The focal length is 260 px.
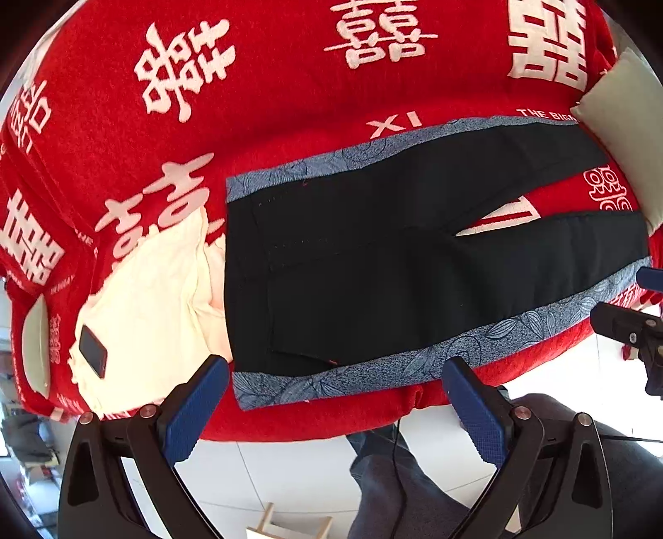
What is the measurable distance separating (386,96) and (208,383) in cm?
50.7

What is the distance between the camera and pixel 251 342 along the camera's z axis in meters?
0.293

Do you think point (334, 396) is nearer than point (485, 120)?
Yes

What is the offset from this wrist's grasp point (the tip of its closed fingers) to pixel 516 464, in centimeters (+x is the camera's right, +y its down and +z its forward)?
(4.9, 1.4, -8.9)

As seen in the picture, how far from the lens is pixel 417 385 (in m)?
0.251

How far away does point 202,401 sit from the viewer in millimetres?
85

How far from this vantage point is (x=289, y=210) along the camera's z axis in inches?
13.93

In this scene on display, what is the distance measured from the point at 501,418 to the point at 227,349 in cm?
33.7

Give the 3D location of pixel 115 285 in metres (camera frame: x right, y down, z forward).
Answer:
(-0.511, 0.006, 0.437)

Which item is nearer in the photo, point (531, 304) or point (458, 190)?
point (531, 304)

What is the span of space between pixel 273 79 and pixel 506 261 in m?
0.446

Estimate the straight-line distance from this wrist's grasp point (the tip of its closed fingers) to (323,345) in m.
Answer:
0.146

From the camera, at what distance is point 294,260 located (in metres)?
0.323

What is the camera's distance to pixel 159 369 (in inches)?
13.53

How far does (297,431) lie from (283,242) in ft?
0.814

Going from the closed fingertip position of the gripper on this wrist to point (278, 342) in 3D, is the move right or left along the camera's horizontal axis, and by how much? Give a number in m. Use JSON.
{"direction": "left", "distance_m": 0.064}

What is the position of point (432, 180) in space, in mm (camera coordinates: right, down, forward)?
(131, -136, 302)

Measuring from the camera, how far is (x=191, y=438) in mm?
71

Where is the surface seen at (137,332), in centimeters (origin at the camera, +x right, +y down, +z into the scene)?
(-37.7, 9.5, 37.8)

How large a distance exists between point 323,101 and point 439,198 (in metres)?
0.285

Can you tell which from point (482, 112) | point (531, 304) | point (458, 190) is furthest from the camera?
point (482, 112)

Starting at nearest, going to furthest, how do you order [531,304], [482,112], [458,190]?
[531,304]
[458,190]
[482,112]

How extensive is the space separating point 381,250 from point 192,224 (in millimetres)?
346

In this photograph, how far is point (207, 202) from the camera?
439mm

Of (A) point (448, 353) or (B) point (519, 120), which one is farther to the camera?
(B) point (519, 120)

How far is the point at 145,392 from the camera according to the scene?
34.3 centimetres

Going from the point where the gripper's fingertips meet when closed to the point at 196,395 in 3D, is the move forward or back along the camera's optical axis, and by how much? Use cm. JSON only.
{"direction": "back", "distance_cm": 5.0}
